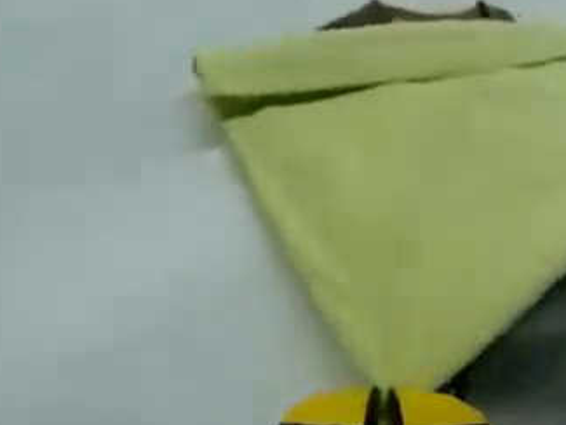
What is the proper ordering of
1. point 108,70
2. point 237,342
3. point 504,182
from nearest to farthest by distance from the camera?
point 237,342, point 504,182, point 108,70

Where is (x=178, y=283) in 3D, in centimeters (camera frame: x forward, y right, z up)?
(13.7, -4.1, -2.6)

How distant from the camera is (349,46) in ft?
0.564

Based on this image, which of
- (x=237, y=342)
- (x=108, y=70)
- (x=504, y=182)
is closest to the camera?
(x=237, y=342)

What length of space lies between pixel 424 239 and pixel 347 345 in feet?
0.168

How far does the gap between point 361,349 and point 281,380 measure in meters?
0.032

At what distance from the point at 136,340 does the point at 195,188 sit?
0.215 feet

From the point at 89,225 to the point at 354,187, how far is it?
11.2cm

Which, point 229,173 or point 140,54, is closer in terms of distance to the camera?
point 229,173

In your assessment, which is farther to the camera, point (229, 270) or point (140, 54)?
point (140, 54)

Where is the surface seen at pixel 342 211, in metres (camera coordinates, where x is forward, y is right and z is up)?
(0.141, 0.023, 0.000)

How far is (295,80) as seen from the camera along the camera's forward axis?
16.4 cm

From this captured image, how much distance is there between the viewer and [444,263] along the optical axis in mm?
132

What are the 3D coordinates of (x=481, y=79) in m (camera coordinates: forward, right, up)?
(0.190, 0.115, 0.084)

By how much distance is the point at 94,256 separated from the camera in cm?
13.7

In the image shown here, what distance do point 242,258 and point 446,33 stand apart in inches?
6.85

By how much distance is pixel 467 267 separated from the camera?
0.131 metres

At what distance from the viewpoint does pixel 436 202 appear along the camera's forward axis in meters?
0.144

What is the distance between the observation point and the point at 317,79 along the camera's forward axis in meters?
0.166

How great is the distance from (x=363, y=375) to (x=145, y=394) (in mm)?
81

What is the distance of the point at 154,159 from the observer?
0.158 metres

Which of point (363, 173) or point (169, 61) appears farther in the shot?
point (169, 61)

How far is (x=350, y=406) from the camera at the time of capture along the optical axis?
0.093m
